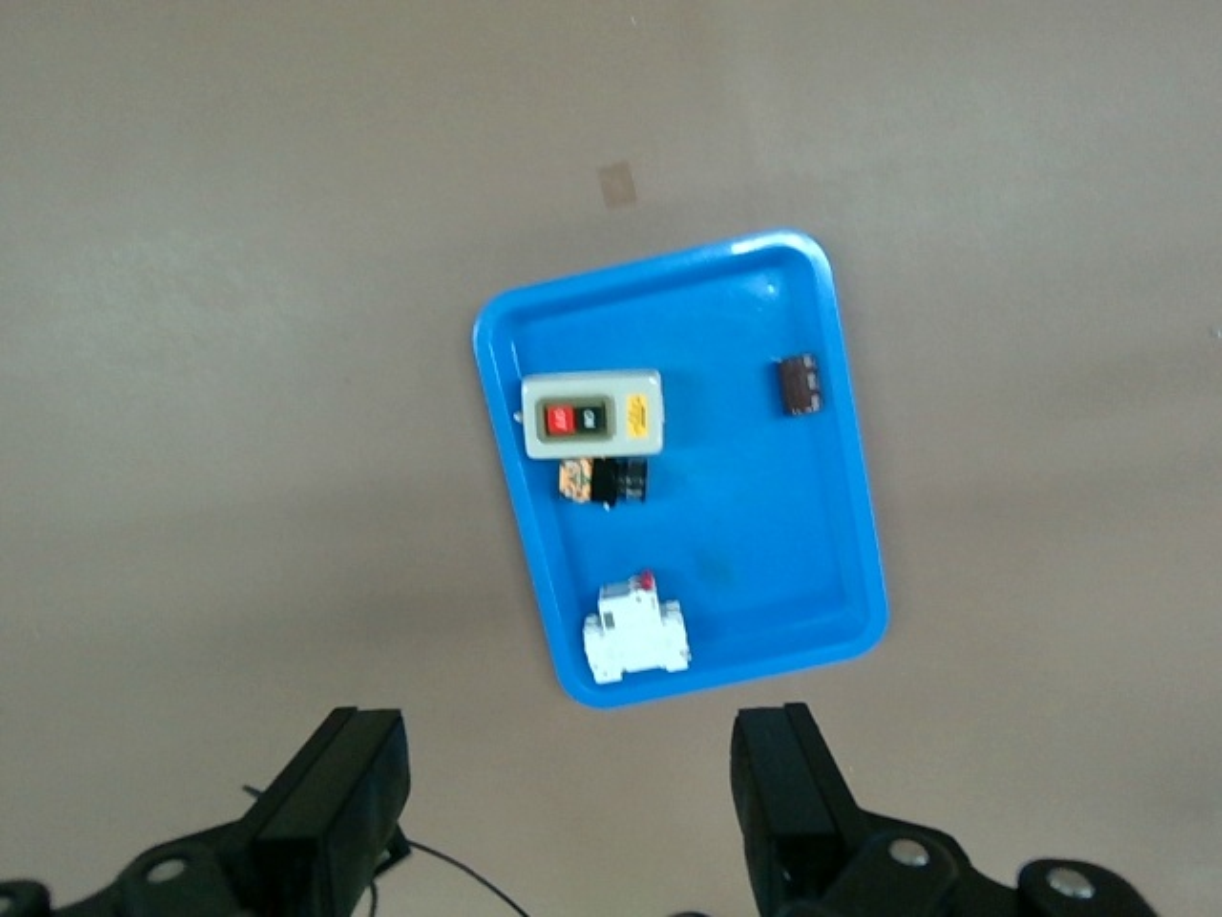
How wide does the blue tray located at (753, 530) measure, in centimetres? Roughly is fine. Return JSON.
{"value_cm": 26}
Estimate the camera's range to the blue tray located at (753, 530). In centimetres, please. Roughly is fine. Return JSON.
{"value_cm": 59}
